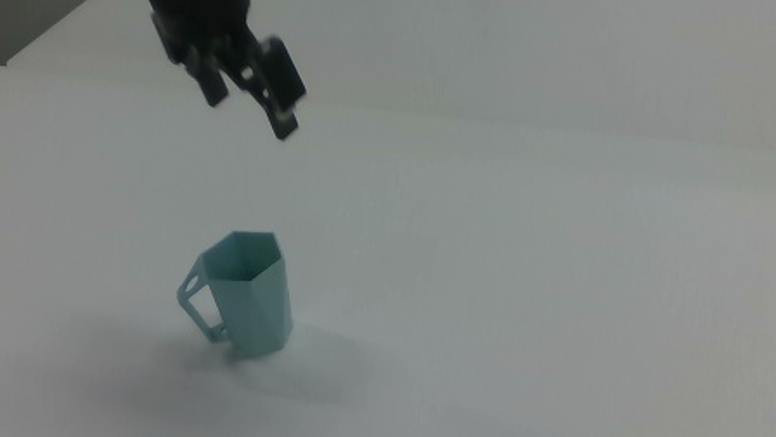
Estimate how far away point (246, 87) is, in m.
0.832
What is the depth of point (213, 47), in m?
0.829
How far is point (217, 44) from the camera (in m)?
0.829
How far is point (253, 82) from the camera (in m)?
0.834
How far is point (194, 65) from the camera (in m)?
0.880
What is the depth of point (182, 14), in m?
0.787
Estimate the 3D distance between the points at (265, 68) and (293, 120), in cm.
7.4
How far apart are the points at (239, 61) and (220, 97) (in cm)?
11.1
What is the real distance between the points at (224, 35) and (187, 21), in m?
0.034
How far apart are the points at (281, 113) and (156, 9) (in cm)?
13.0
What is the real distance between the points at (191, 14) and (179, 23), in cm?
1.4
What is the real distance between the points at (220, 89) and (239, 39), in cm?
11.9
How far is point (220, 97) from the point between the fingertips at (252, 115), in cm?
4.3
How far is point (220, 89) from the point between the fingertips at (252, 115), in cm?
4.5
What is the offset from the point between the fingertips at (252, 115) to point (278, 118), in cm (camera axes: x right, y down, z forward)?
2.5, 0.5, -5.0
